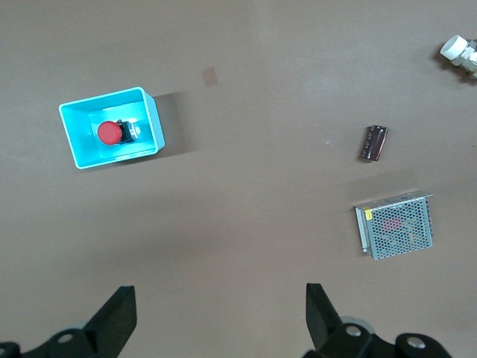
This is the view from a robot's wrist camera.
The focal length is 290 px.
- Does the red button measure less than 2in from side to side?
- yes
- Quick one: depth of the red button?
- Maybe 18.2in.
